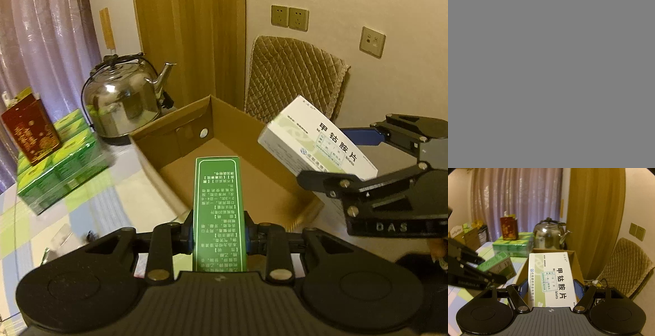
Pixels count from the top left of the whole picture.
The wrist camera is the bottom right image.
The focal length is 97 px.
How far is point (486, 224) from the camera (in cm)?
147.9
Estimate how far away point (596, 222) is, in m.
0.69
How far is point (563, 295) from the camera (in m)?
0.12
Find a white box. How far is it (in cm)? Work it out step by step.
Pixel: (551, 279)
Edges: (528, 280), (572, 280)
Apparent size = 572 - 528 = 44 px
Real size: about 6.4 cm
Depth = focal length * real size / apparent size = 97 * 6.4 / 44 = 14.1 cm
